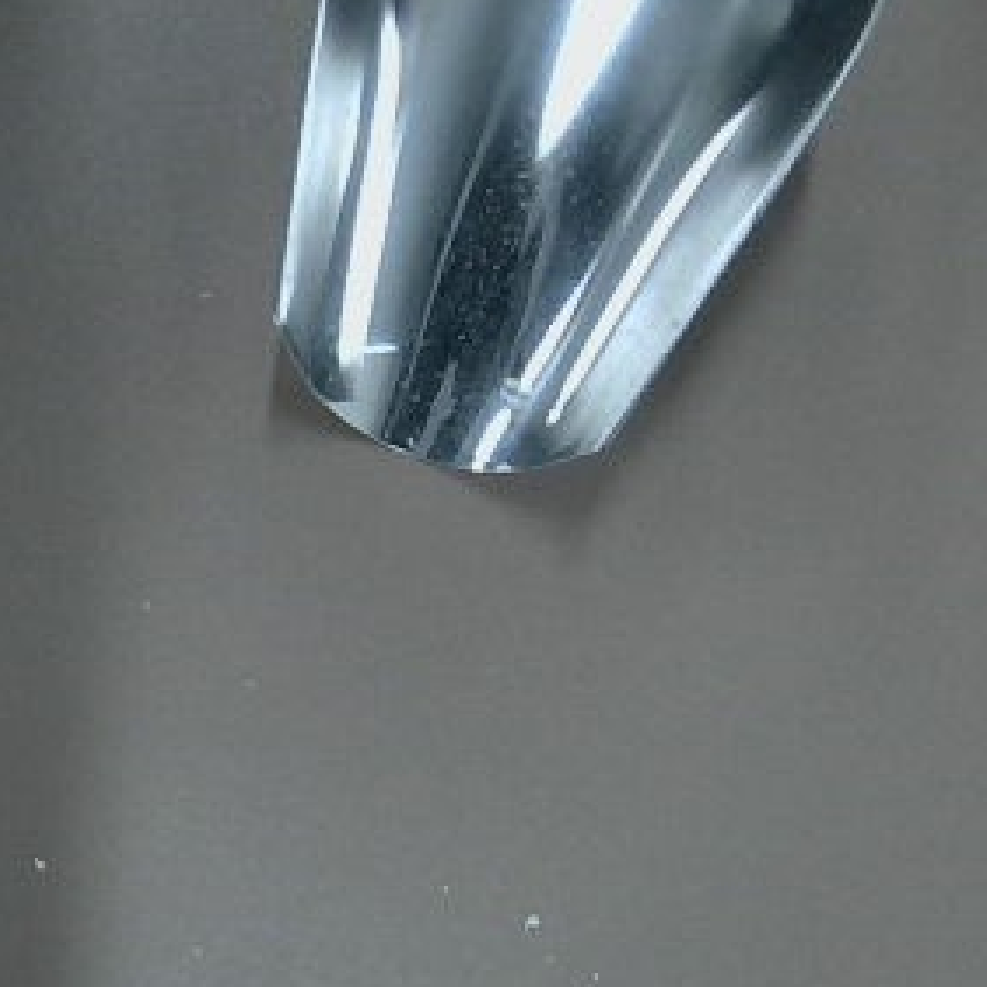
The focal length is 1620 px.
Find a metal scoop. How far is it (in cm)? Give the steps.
Pixel: (593, 29)
Opposite edges: (308, 93), (793, 162)
Apparent span = sqrt((793 - 308)**2 + (162 - 93)**2) = 490 px
Actual span ~ 9.1 cm
Depth = focal length * actual span / apparent span = 1620 * 9.1 / 490 = 30.1 cm
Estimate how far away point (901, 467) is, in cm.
32.7
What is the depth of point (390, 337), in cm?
31.3
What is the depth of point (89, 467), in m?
0.33
